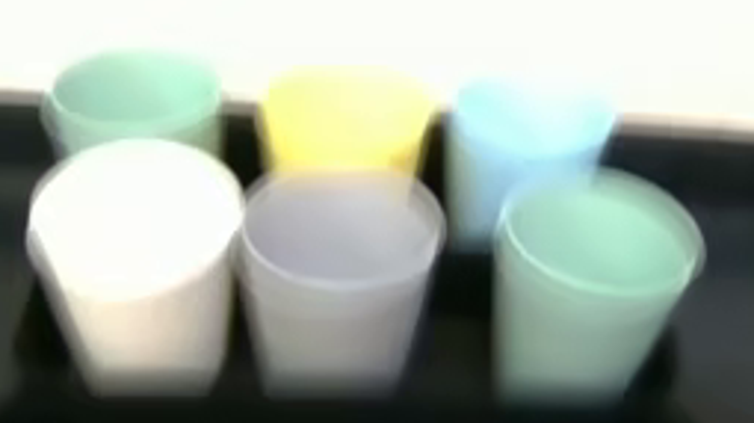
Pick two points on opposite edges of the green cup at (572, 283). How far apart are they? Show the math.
True size ≈ 6.9 cm
Edge pixels: (499, 281), (685, 288)
Size in pixels = sqrt((685 - 499)^2 + (288 - 281)^2) = 186 px
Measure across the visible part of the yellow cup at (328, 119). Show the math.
True size ≈ 7.6 cm
Edge pixels: (261, 118), (426, 122)
Size in pixels = sqrt((426 - 261)^2 + (122 - 118)^2) = 165 px
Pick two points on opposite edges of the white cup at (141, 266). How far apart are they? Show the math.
True size ≈ 6.6 cm
Edge pixels: (36, 266), (226, 266)
Size in pixels = 226 - 36 = 190 px
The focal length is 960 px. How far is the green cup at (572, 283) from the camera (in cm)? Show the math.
Depth = focal length * true size / size in pixels = 960 * 6.9 / 186 = 35.6 cm
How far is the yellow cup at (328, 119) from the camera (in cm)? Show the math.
Depth = focal length * true size / size in pixels = 960 * 7.6 / 165 = 44.2 cm
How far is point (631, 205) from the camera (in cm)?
39.3
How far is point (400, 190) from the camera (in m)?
0.379
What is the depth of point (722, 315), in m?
0.489
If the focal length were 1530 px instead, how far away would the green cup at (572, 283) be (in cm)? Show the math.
Depth = focal length * true size / size in pixels = 1530 * 6.9 / 186 = 56.8 cm
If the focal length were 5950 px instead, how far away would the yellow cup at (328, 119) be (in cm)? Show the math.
Depth = focal length * true size / size in pixels = 5950 * 7.6 / 165 = 274.1 cm
